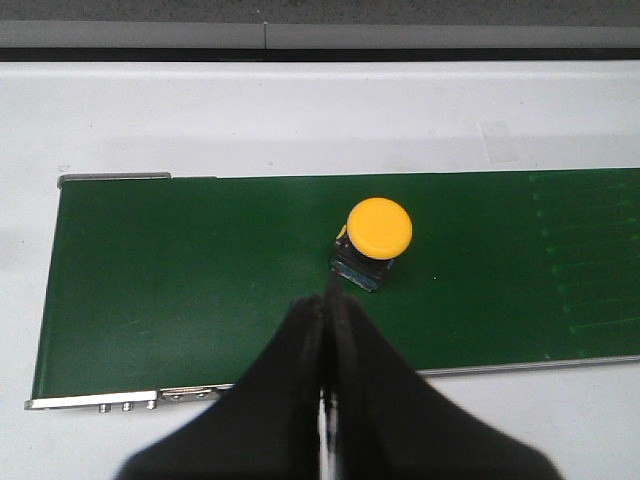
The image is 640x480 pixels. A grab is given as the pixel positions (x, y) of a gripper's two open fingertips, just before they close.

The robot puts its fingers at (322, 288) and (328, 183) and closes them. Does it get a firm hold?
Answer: No

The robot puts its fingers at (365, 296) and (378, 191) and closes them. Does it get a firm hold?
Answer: Yes

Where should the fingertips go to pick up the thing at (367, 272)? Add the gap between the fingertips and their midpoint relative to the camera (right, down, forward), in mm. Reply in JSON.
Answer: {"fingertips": [[329, 221], [413, 265]], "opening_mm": 62, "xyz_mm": [33, 17, 323]}

